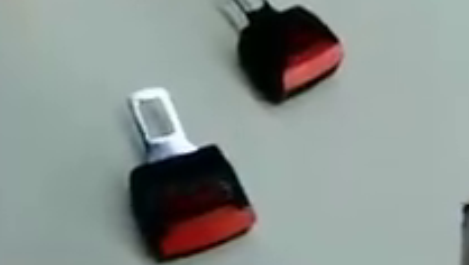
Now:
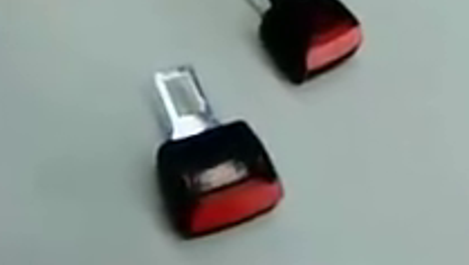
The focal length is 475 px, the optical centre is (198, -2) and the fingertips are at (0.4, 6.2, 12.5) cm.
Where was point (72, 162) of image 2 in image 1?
[48, 185]
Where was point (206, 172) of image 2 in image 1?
[179, 197]
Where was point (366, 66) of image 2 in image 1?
[347, 82]
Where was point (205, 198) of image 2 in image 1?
[176, 223]
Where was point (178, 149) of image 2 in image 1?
[151, 173]
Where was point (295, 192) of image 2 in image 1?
[268, 215]
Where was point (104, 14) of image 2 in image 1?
[81, 34]
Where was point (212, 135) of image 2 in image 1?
[184, 160]
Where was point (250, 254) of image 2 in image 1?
out of view
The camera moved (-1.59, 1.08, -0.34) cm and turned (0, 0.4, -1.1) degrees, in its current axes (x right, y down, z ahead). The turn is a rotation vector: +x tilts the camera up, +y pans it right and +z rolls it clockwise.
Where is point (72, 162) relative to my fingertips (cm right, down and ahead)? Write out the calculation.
In image 1: (48, 185)
Lens distortion: too large to triangulate
Estimated depth: about 21.8 cm
Right of the camera: about -6.2 cm
Down from the camera: about 8.1 cm
Offset = (right, down, depth) - fingertips = (-6.2, 8.1, 21.8) - (0.4, 6.2, 12.5) = (-6.6, 1.9, 9.3) cm
Is that point where the fingertips would close? no
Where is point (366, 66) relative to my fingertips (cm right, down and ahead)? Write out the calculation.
In image 1: (347, 82)
Lens distortion: too large to triangulate
Estimated depth: about 28.3 cm
Right of the camera: about 10.5 cm
Down from the camera: about 4.3 cm
Offset = (right, down, depth) - fingertips = (10.5, 4.3, 28.3) - (0.4, 6.2, 12.5) = (10.1, -1.9, 15.8) cm
Is that point where the fingertips would close? no
